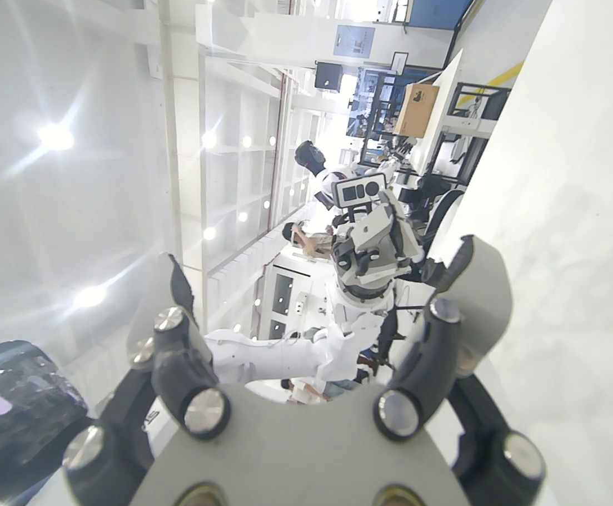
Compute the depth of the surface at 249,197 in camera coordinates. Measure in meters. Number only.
4.797

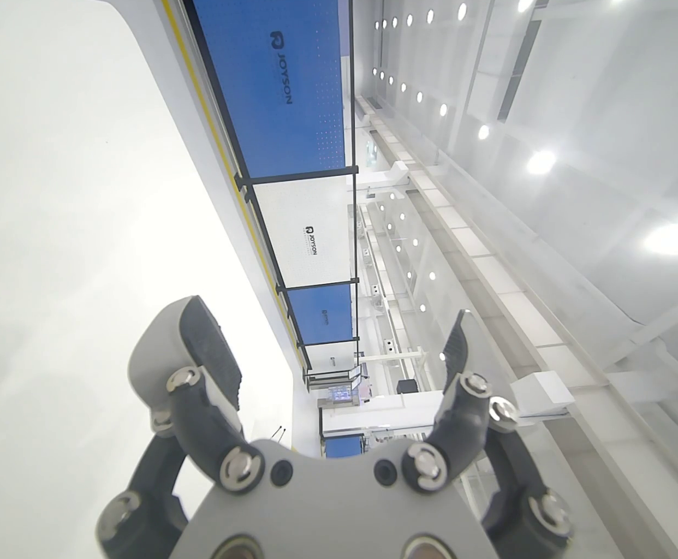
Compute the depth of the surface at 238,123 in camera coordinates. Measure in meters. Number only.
1.513

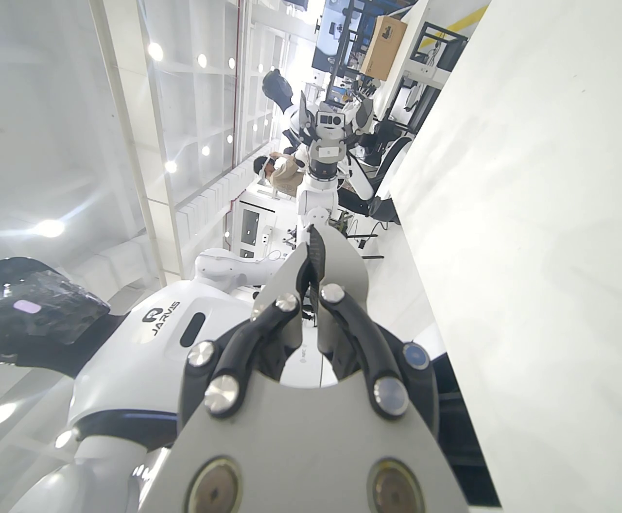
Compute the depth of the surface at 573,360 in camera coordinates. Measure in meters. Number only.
0.154

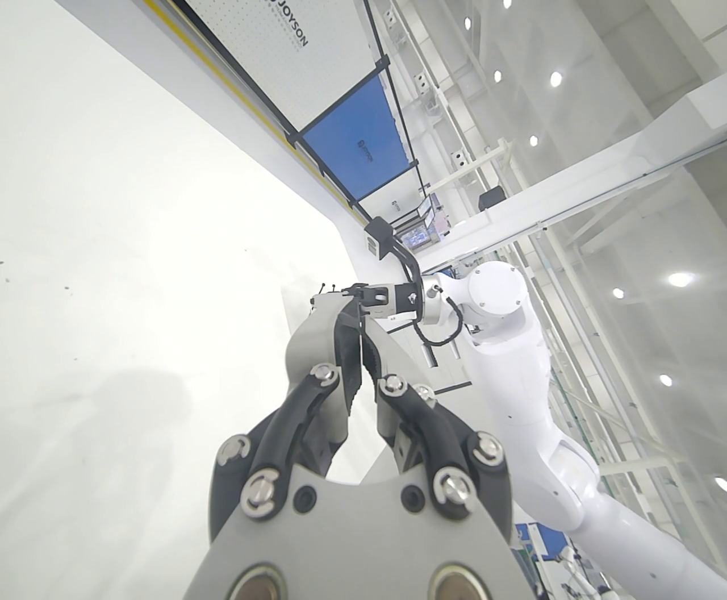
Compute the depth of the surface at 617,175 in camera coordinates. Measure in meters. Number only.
2.531

